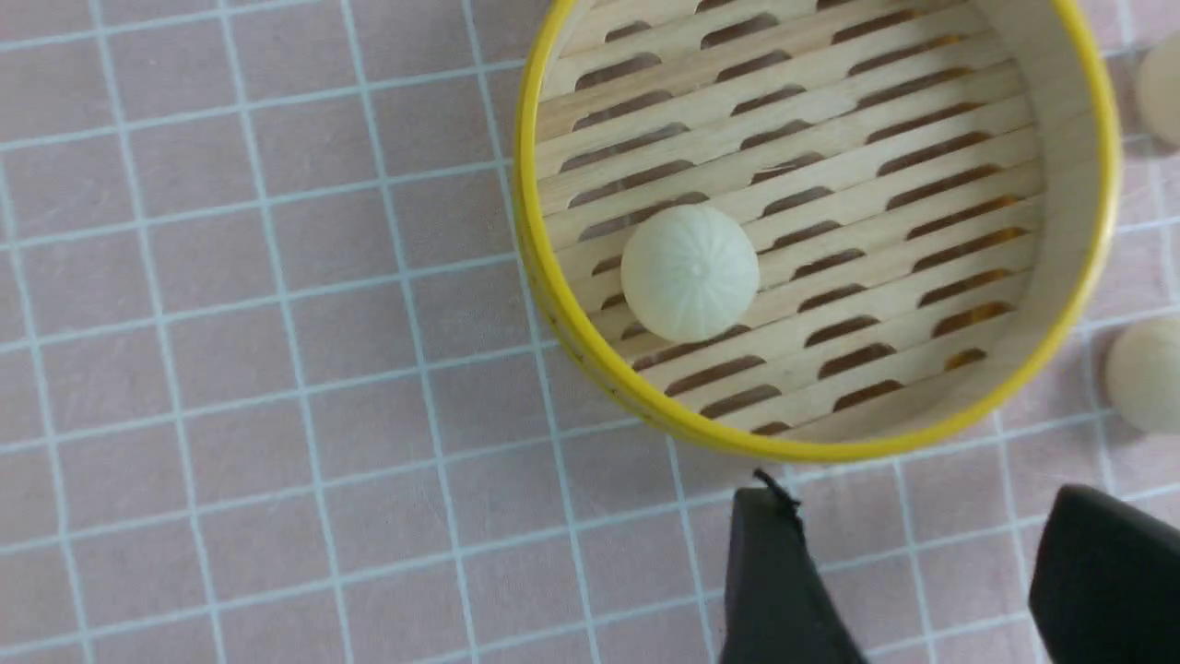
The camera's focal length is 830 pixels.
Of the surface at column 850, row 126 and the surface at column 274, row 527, the surface at column 850, row 126 is higher.
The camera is 33.4cm above the table.
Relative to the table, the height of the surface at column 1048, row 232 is 4.7cm.
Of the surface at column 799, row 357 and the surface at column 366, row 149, the surface at column 799, row 357 is higher.
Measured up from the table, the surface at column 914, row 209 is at 3.2cm.
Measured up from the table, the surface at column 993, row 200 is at 3.2cm.
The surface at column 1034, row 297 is 4.6cm above the table.
